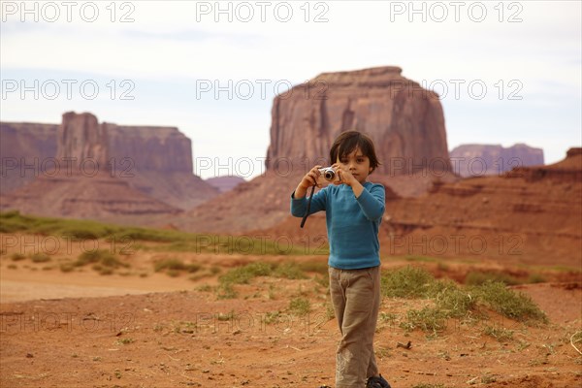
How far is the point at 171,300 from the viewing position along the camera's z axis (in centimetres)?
1369

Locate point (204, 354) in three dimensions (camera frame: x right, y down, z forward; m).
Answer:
(-0.97, 1.79, 8.98)

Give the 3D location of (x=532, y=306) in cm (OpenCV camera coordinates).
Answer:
(338, 157, 1127)

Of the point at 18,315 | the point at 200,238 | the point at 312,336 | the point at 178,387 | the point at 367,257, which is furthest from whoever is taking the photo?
the point at 200,238

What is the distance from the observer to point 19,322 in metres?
11.6

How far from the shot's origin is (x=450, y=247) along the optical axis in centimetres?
4972

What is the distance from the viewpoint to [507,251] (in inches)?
1892

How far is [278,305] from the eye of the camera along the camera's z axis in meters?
12.1

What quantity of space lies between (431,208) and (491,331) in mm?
46638

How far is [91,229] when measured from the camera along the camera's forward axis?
37750mm

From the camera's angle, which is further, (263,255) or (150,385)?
(263,255)

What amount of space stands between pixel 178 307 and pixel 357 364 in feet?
24.1

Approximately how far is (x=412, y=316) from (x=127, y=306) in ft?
17.5

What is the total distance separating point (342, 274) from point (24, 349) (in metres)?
5.31

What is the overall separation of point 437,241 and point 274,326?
41.8 meters

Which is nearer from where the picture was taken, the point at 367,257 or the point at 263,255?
the point at 367,257

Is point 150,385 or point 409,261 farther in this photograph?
point 409,261

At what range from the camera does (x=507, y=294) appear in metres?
11.0

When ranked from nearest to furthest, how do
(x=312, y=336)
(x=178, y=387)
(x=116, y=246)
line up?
(x=178, y=387) < (x=312, y=336) < (x=116, y=246)

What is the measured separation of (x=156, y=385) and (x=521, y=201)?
47.5 meters

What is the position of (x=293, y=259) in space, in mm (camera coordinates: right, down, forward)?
(94, 2530, 31062)

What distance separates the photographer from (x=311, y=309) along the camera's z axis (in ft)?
36.5

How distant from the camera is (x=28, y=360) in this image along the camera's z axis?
8.78 metres
